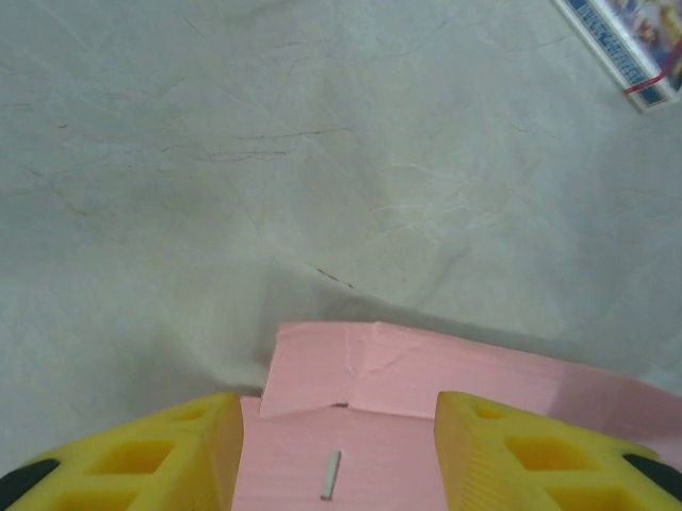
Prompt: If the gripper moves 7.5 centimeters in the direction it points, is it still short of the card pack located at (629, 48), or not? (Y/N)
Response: Y.

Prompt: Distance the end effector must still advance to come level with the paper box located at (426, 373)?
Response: 7.6 centimeters.

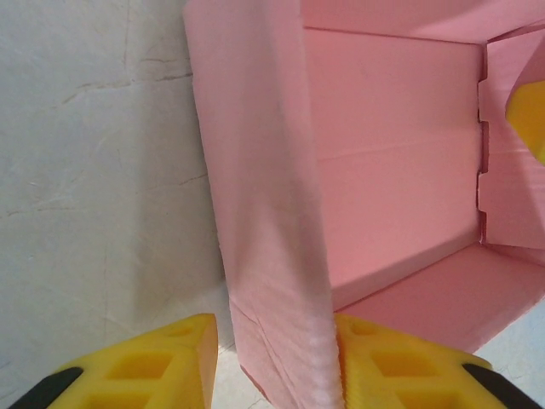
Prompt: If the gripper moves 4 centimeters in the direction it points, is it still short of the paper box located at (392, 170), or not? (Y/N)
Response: Y.

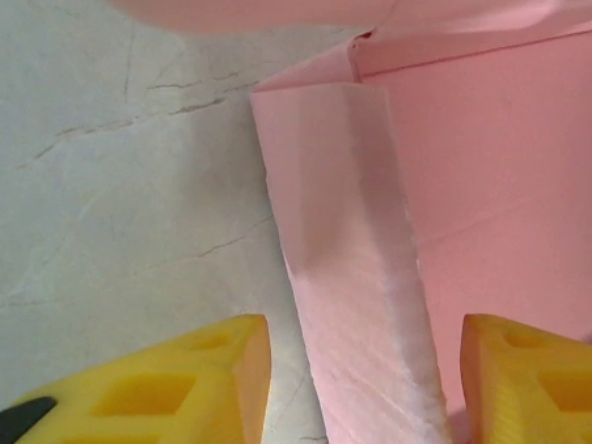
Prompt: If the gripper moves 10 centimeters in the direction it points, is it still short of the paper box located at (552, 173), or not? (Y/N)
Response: N.

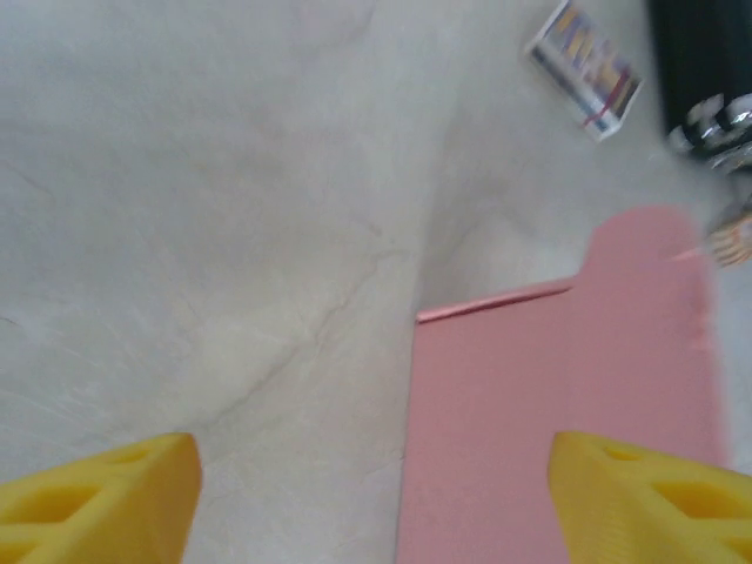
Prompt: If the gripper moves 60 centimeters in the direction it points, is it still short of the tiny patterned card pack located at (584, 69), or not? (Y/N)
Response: N.

